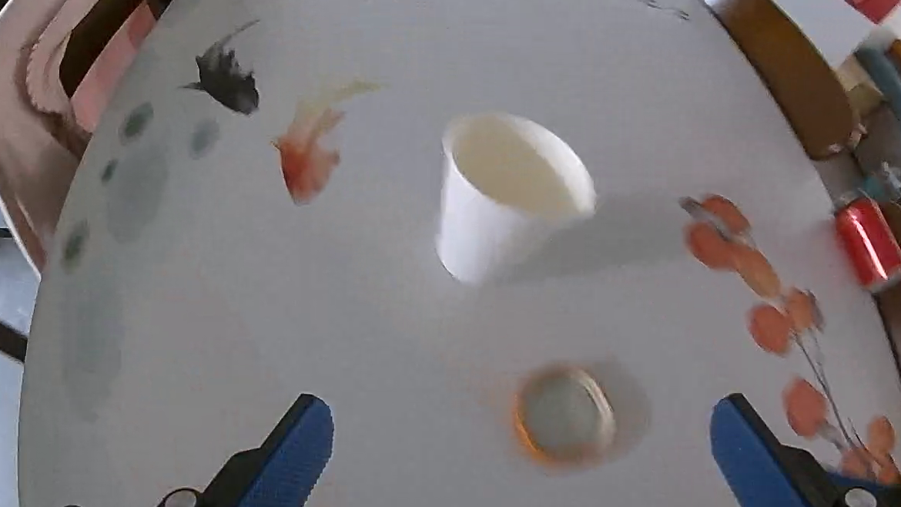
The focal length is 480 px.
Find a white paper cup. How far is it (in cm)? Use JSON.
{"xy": [513, 182], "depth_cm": 25.7}
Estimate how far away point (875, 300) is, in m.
0.470
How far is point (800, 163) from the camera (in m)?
0.541
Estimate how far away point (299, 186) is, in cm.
27.7
